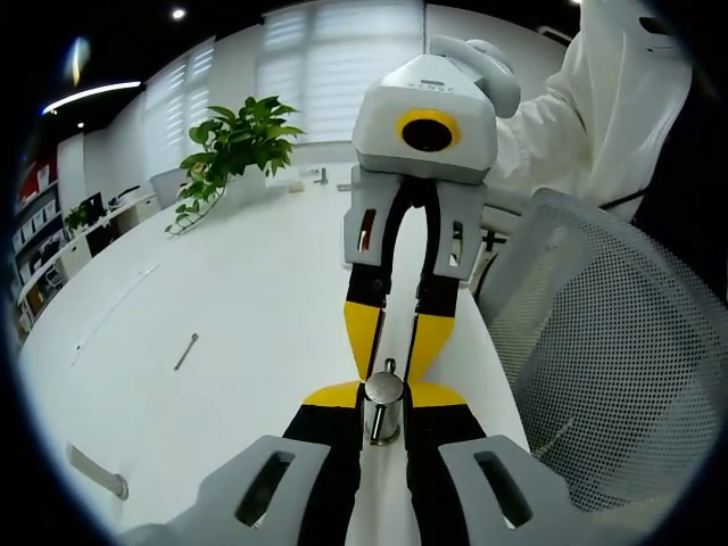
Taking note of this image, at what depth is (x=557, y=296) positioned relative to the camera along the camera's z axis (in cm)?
18.3

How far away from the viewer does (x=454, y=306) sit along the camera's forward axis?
12.9cm

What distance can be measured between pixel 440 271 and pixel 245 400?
180 mm

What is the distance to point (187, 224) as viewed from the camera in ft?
1.717

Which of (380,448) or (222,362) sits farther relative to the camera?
(222,362)

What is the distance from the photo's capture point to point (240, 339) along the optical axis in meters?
0.212

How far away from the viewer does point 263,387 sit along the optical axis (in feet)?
0.557

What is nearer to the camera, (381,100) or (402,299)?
(381,100)

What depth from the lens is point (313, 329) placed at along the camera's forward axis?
0.234m

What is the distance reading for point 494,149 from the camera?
0.099 metres

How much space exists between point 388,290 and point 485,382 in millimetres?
128

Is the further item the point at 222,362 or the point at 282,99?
the point at 282,99

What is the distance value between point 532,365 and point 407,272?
0.667 ft

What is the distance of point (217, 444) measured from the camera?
0.117 metres

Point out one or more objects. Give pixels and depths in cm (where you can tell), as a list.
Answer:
- metal pin (383,412): 11.2 cm
- cotter pin (390,367)
- plant (234,143): 51.7 cm
- mesh chair (614,341)

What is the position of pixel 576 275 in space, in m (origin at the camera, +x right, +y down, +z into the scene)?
(0.185, -0.001, 0.168)

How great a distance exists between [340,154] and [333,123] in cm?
31.7

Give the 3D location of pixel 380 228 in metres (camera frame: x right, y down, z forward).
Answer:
(0.001, -0.029, 0.137)
